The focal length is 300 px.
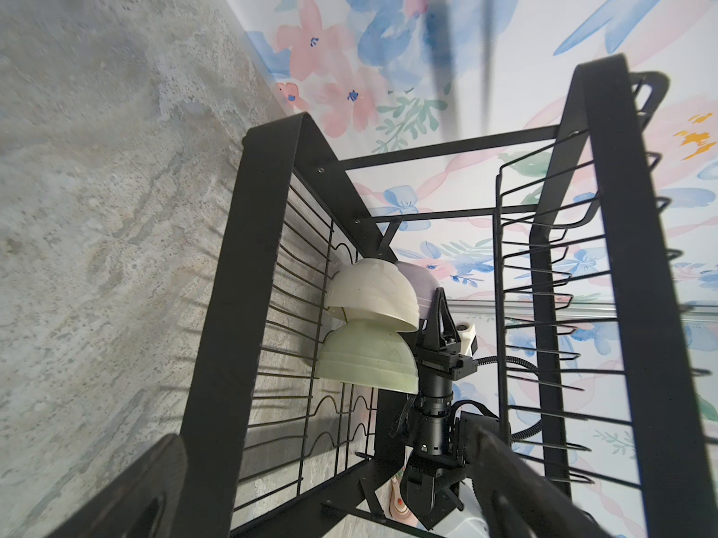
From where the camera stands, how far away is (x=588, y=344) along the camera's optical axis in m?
0.844

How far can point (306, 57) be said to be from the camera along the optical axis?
30.0 cm

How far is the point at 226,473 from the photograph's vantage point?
0.471 feet

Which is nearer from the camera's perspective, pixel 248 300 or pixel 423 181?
pixel 248 300

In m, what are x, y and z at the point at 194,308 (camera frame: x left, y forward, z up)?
(0.116, 0.200, -0.026)

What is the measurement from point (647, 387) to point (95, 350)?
0.240 metres

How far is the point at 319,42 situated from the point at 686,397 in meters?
0.334

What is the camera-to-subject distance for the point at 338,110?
357mm

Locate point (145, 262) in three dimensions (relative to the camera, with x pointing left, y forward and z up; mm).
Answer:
(127, 167, 4)

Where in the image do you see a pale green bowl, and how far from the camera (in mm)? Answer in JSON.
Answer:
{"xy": [365, 358], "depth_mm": 287}

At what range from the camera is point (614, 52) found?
29.3cm

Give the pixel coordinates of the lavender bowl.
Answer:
[420,284]

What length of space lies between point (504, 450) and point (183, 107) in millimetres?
242

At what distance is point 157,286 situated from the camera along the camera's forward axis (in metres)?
0.175

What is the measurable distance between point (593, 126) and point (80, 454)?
29.0cm

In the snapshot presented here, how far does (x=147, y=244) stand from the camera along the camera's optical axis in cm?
16.9

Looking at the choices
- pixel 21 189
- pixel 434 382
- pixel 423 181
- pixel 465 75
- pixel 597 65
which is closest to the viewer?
pixel 21 189

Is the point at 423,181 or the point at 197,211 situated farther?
the point at 423,181

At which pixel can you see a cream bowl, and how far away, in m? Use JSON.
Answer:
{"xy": [371, 294], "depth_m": 0.305}

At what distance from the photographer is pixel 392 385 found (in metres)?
0.283
